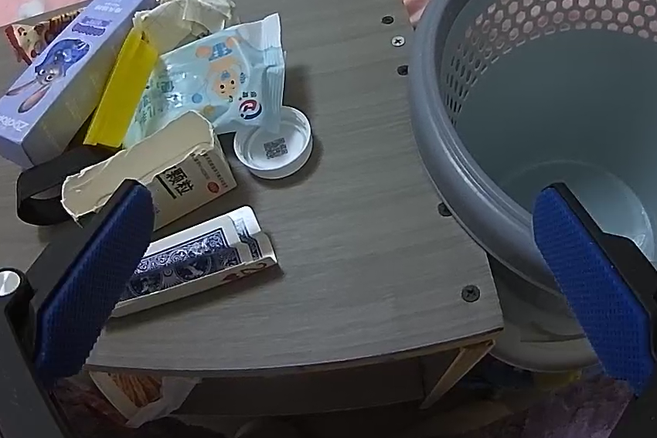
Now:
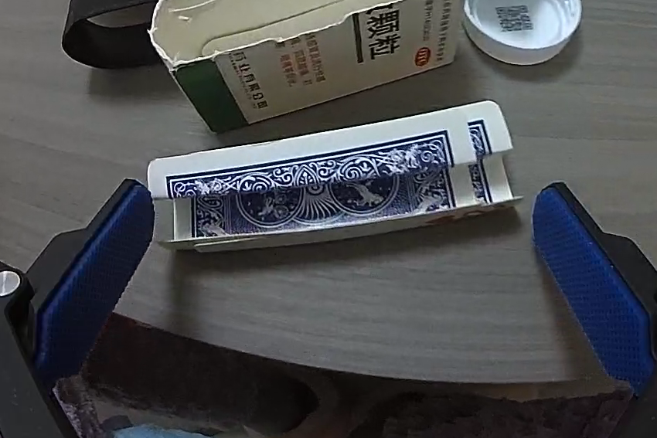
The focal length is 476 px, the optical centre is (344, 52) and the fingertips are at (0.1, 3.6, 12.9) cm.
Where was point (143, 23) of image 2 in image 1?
[58, 196]
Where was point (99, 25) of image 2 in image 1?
[38, 199]
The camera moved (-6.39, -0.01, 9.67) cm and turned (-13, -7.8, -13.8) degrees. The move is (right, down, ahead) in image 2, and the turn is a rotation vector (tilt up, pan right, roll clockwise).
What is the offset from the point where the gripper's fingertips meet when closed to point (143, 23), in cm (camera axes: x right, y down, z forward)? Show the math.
In image 1: (58, 196)
Lens distortion: too large to triangulate
Depth by eye ≈ 14.0 cm
Right of the camera ≈ -6.3 cm
Down from the camera ≈ -0.9 cm
Offset = (right, down, depth) − fingertips = (-6.3, -0.9, 14.0) − (0.1, 3.6, 12.9) = (-6.4, -4.5, 1.1) cm
Between the fingers? no
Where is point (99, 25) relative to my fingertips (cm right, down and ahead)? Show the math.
In image 1: (38, 199)
Lens distortion: too large to triangulate
Depth by eye ≈ 13.8 cm
Right of the camera ≈ -7.9 cm
Down from the camera ≈ -0.9 cm
Offset = (right, down, depth) − fingertips = (-7.9, -0.9, 13.8) − (0.1, 3.6, 12.9) = (-8.0, -4.5, 0.9) cm
Between the fingers? no
